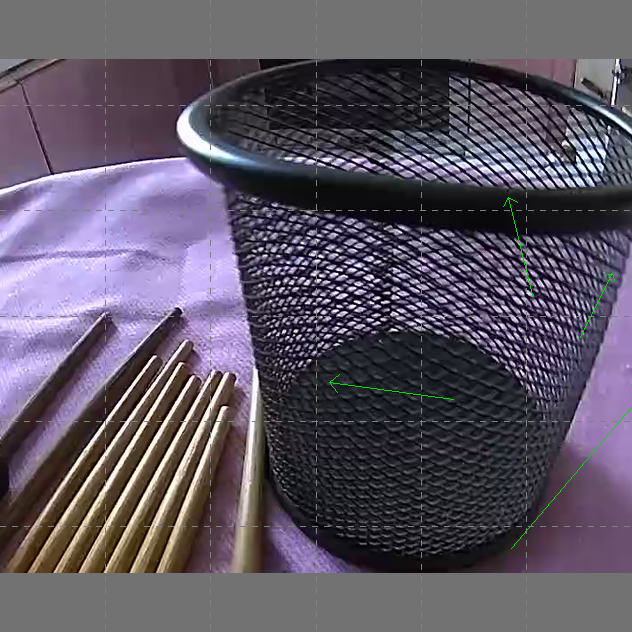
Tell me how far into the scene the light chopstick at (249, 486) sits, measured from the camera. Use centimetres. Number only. 13.7
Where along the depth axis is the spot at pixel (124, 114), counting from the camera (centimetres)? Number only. 127.4
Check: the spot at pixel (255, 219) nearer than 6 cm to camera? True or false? false
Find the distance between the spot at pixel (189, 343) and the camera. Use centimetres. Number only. 18.8
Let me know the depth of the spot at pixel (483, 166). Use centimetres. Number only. 12.5
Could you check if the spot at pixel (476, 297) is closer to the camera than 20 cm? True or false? true
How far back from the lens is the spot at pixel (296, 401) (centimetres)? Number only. 10.5
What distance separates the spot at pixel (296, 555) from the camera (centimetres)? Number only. 12.3
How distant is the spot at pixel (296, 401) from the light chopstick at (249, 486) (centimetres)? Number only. 4.4
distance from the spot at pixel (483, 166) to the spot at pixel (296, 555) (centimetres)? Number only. 10.5
